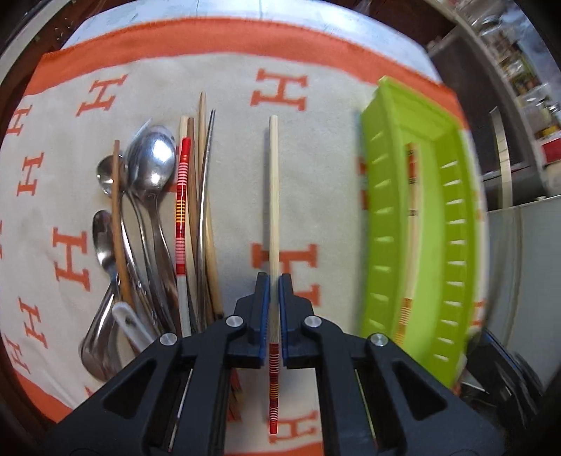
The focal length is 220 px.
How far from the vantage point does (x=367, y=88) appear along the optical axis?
175 millimetres

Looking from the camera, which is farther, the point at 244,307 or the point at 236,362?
the point at 244,307

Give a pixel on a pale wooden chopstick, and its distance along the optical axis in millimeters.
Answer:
[274, 196], 132 millimeters

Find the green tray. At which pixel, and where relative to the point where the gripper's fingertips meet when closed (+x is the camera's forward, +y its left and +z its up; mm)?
(421, 218), offset (33, -133, 37)

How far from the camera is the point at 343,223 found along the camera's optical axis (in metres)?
0.149

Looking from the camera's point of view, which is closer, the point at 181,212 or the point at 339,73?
the point at 181,212

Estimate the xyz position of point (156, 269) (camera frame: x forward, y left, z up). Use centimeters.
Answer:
(11.9, 7.5, -3.1)

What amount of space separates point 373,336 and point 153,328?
0.130 meters

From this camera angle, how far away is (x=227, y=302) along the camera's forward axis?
0.127 metres

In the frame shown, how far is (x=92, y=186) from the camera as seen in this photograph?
11.5 cm

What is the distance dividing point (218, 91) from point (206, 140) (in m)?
0.046

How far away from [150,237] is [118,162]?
0.196 ft

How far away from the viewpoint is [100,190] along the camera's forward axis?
0.383ft

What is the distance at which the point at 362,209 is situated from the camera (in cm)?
15.4

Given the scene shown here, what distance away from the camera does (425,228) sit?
0.166 meters

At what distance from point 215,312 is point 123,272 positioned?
65 millimetres

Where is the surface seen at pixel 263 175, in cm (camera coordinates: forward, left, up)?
(14.2, 0.8, 3.0)

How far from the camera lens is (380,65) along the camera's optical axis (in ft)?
0.621

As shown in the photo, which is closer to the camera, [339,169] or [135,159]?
[135,159]
